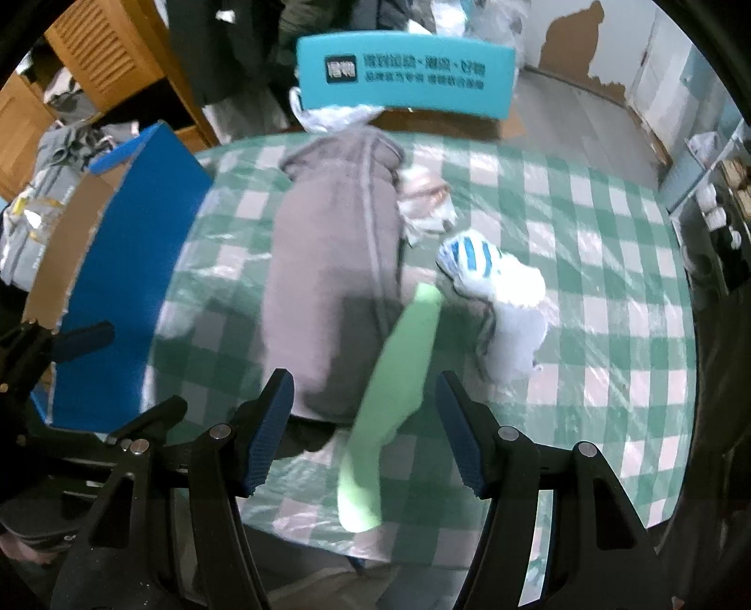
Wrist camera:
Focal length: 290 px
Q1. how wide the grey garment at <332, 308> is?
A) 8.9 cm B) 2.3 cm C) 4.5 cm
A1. A

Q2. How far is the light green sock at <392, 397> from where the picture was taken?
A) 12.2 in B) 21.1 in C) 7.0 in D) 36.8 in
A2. C

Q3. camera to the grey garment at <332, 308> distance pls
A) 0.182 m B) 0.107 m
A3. A

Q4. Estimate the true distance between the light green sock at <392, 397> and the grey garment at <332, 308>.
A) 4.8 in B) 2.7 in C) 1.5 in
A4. B

